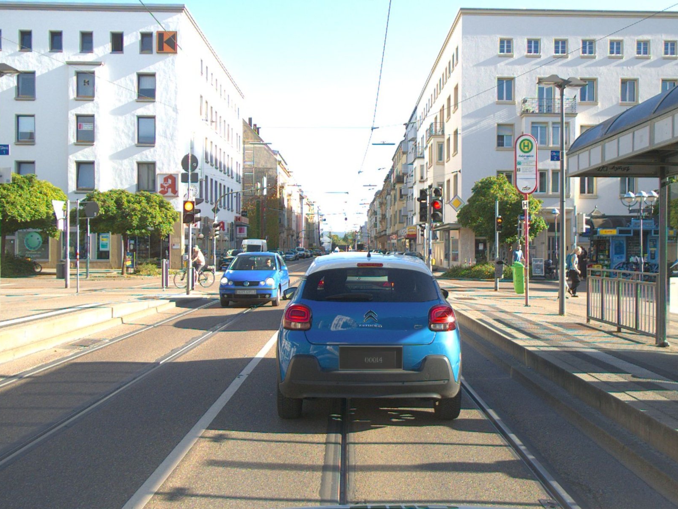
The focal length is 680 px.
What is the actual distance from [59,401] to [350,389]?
10.9 ft

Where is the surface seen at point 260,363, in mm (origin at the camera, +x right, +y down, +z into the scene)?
(-1051, 1398, 9258)

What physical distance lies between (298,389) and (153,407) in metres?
1.76

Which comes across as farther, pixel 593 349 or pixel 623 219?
pixel 623 219

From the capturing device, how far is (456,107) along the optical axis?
52521 millimetres

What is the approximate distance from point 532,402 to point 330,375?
7.63 ft

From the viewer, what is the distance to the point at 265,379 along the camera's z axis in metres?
8.25

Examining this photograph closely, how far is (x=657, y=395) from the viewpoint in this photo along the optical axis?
560 cm

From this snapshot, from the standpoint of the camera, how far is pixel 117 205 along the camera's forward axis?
1625 inches

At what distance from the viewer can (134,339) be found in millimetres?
12139

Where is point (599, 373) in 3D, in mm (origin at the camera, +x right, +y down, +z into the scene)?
(2540, 1105, 6584)

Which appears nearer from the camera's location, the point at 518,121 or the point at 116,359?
the point at 116,359

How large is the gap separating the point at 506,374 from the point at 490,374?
0.66 ft

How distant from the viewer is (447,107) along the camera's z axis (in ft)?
185

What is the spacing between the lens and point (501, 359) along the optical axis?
9198mm

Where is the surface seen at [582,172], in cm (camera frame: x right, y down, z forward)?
(317, -102, 879)

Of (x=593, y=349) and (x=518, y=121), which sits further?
(x=518, y=121)

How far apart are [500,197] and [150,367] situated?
3198 cm

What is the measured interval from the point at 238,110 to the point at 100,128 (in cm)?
2666

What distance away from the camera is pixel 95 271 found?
45361 mm

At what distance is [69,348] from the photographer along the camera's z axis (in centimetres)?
1114

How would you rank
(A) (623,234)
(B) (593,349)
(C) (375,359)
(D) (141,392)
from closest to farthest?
(C) (375,359) < (D) (141,392) < (B) (593,349) < (A) (623,234)

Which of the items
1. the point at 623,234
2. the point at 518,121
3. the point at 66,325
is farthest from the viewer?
the point at 518,121
